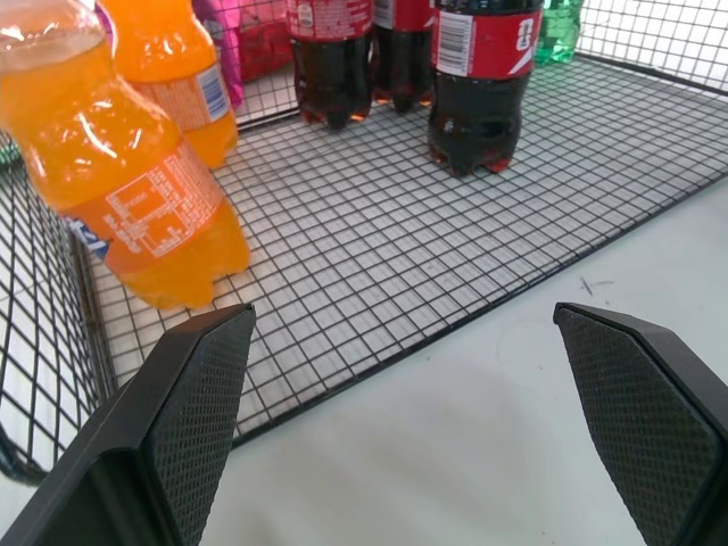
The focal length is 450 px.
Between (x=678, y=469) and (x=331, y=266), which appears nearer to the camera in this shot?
(x=678, y=469)

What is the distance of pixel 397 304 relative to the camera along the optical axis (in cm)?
22.0

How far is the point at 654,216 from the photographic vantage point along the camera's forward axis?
10.17 inches

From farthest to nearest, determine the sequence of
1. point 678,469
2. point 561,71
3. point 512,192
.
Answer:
point 561,71 → point 512,192 → point 678,469

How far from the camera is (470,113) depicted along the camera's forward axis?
0.878 feet

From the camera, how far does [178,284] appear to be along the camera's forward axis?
8.20 inches

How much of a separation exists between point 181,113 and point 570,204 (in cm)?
25.3

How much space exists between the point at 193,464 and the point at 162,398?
0.013 m

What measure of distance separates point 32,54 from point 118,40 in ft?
0.430

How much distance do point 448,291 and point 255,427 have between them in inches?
4.34

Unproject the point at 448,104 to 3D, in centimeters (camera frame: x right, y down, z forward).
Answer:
(5.2, -10.5, 27.2)

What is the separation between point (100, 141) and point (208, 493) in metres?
0.148

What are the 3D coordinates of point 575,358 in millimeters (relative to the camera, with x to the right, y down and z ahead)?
(47, 18, 98)

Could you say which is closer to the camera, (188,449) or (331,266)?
(188,449)

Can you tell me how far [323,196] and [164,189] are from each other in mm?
126

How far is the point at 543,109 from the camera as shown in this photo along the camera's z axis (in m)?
0.372

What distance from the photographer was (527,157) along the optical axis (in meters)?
0.317

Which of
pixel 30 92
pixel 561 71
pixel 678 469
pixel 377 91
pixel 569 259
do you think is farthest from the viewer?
pixel 561 71

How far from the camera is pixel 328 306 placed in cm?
22.2

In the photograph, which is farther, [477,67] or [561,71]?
[561,71]

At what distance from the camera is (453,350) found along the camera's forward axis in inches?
7.81

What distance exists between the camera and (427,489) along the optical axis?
0.511 ft

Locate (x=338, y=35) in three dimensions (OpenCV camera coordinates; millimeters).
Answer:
(-16, -163, 302)
